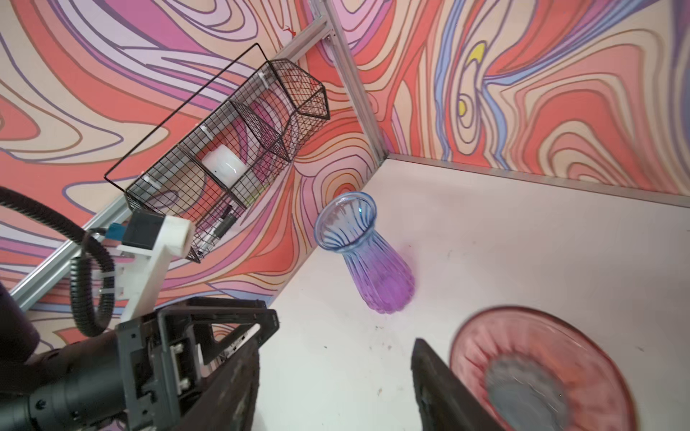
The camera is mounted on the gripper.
Estimate the extra distance from the camera to pixel (334, 320) compared with pixel (218, 379).
The gap is 43.3 centimetres.

Need the closer of pixel (120, 240) and pixel (573, 203) to the camera.
The closer one is pixel (120, 240).

Which sits closer to the camera, pixel (149, 406) or pixel (230, 238), in this frame?
The closer one is pixel (149, 406).

Distance of pixel (536, 81) from the lens?
About 40.4 centimetres.

Based on this photo, what's the distance between pixel (334, 320) and pixel (120, 240)?
Roughly 40.4 centimetres in a straight line.

Please determine how far apart pixel (149, 406) and pixel (230, 238) are.
Close to 45.3 centimetres.

